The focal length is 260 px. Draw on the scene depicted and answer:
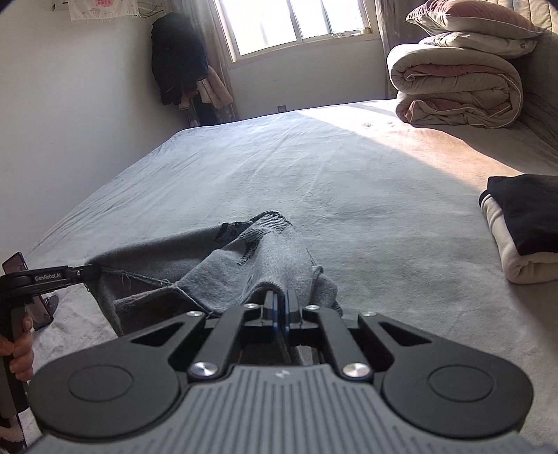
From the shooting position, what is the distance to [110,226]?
645 mm

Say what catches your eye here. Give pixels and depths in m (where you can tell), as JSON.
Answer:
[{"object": "grey sweater", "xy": [243, 258]}, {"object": "rolled quilt", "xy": [457, 91], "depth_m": 0.604}, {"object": "plain pale wall", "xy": [70, 115]}, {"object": "pillow", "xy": [470, 15]}]

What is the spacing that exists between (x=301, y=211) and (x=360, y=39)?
84.96 inches

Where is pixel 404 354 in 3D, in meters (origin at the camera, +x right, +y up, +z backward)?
(0.034, -0.033, -0.059)

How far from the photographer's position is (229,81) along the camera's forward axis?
2.25 m

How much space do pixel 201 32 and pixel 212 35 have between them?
0.12 metres

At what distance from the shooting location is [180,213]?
1.899ft

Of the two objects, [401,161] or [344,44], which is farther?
[344,44]

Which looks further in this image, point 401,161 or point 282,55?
point 282,55

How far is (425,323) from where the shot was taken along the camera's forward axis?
22.1 cm

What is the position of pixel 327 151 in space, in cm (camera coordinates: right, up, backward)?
(12.9, 22.0, -68.0)

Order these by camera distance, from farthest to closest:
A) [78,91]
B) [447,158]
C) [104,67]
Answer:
1. [104,67]
2. [78,91]
3. [447,158]

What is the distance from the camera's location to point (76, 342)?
0.30 m

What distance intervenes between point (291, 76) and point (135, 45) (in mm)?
1558

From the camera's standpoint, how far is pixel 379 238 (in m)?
0.34

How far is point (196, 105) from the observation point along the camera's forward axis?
7.495ft

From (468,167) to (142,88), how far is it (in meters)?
2.52

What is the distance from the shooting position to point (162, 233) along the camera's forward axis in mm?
515
